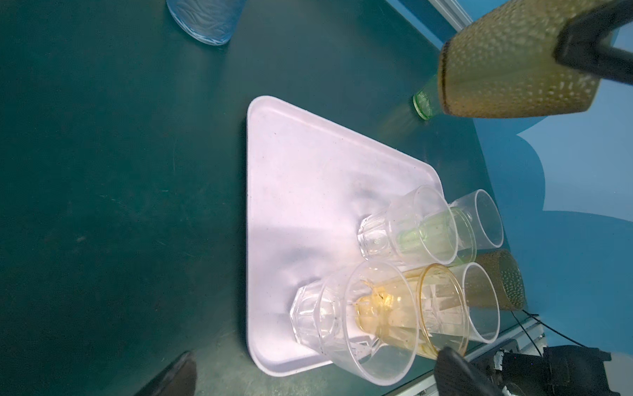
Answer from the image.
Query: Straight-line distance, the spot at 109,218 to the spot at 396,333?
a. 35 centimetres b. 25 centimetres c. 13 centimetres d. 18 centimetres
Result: b.
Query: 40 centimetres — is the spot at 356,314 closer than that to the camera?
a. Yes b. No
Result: a.
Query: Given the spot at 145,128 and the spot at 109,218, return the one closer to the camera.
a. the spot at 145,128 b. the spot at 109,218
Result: b.
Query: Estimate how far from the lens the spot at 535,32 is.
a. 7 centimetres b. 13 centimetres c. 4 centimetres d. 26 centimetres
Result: b.
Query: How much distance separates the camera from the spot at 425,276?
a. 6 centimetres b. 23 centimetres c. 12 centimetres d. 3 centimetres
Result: b.
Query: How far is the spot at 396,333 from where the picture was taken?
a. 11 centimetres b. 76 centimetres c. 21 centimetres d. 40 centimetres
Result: c.
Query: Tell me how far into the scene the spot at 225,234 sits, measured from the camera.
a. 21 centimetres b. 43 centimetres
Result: a.
